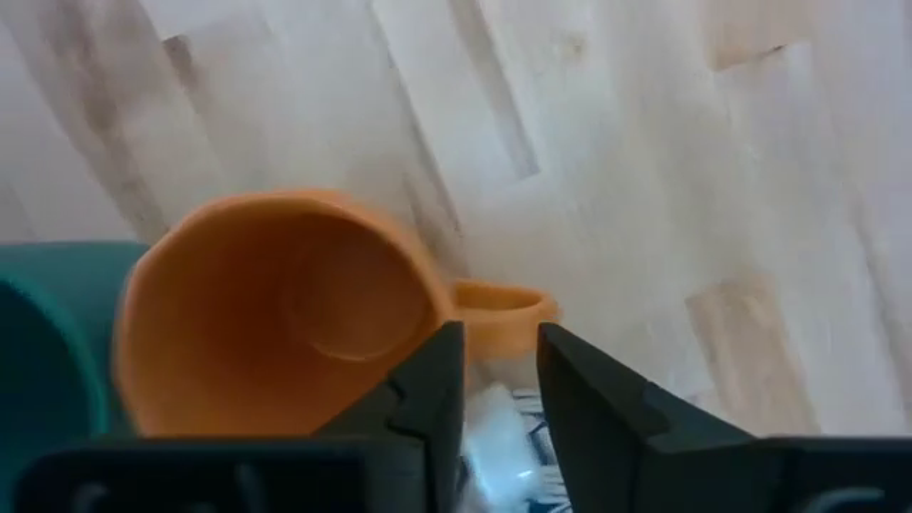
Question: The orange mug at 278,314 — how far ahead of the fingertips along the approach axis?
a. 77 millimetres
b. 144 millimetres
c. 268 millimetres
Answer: a.

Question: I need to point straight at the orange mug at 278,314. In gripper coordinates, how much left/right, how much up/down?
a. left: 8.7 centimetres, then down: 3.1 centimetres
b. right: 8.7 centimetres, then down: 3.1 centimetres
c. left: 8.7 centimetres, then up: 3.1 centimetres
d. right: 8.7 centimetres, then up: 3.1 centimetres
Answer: a.

